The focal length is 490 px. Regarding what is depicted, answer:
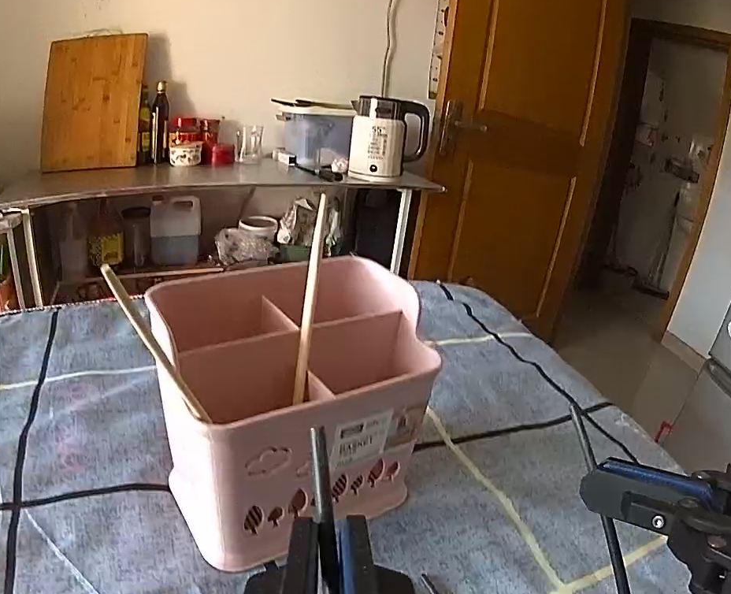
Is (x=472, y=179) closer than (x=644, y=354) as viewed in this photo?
Yes

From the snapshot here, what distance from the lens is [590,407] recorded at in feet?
1.434

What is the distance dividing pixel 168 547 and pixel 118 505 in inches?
1.83

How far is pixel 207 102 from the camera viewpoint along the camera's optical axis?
1.407 m

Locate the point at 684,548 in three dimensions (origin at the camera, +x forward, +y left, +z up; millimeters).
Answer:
(120, -110, -75)

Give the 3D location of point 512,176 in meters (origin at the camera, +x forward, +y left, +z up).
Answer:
(1.577, -0.498, 0.426)

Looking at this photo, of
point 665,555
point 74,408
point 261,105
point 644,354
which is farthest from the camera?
point 644,354

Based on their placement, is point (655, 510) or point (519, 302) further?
point (519, 302)

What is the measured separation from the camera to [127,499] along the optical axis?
0.858 feet

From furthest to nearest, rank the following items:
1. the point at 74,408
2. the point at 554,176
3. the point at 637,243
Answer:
the point at 637,243 > the point at 554,176 > the point at 74,408

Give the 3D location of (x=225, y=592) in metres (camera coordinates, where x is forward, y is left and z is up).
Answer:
(0.217, 0.075, -0.156)

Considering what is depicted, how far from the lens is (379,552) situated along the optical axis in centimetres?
26.0

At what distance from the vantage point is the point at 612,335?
253.6 cm

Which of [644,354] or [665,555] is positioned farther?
[644,354]

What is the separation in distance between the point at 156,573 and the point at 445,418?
25.8 centimetres

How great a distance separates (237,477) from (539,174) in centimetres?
165.1

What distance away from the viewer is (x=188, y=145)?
1328 mm

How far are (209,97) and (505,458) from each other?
1430mm

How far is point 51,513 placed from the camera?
0.777 feet

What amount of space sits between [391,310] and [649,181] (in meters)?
3.713

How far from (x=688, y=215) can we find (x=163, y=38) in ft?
12.395

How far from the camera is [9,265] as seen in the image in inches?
37.99

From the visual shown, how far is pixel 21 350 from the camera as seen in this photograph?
15.66 inches
